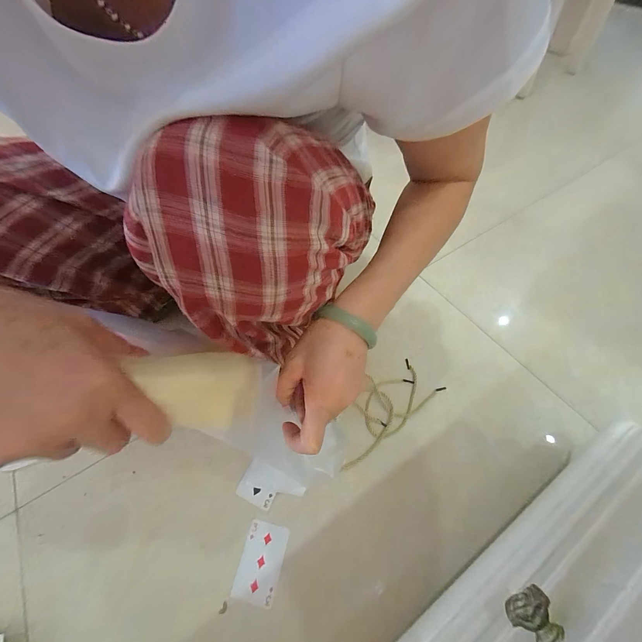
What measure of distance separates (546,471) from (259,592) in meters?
0.441

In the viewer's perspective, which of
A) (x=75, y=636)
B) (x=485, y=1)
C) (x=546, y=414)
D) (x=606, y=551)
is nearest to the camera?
(x=485, y=1)

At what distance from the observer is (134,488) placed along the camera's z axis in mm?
451

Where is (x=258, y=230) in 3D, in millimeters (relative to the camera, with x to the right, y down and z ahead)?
(-32, -46, 150)

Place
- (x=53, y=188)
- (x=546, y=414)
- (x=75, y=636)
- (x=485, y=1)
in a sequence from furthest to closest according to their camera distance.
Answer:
(x=546, y=414) > (x=75, y=636) > (x=53, y=188) > (x=485, y=1)

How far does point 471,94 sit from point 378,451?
443 millimetres

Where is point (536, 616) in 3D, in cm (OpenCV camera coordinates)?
(14.8, 20.3, 20.5)

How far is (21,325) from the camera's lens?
0.475ft

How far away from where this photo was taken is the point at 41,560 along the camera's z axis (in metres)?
0.406

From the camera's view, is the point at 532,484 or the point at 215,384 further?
the point at 532,484

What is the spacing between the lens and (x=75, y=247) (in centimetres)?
30.5

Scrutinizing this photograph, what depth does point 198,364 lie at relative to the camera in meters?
0.249

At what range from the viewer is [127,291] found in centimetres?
36.5

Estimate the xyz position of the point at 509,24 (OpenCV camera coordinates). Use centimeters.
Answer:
(10.1, -15.8, 15.9)

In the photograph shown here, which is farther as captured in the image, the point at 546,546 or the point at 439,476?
the point at 439,476

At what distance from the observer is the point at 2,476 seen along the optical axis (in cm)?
45.8

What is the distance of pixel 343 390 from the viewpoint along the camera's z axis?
0.824 feet

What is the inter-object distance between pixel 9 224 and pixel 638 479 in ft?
2.076

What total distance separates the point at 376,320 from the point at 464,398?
0.322 m

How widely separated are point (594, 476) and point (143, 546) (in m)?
0.583

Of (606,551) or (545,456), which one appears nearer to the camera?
(606,551)

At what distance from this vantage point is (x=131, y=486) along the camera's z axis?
0.452 m

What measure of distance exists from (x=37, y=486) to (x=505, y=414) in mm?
741
